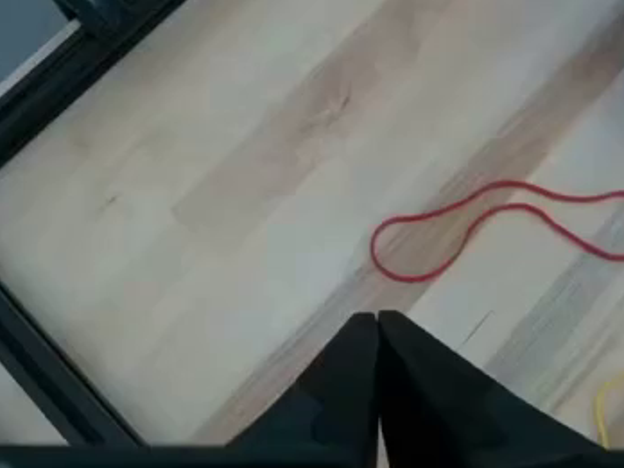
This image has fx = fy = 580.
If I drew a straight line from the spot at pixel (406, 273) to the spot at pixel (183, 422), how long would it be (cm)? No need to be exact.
13 centimeters.
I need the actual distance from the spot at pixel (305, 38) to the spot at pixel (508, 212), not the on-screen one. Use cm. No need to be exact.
15 centimeters.
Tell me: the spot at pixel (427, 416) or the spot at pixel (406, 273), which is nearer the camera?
The spot at pixel (427, 416).
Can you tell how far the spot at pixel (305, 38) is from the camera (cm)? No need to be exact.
34 centimeters.
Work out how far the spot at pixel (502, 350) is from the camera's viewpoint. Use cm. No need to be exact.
28 centimeters.
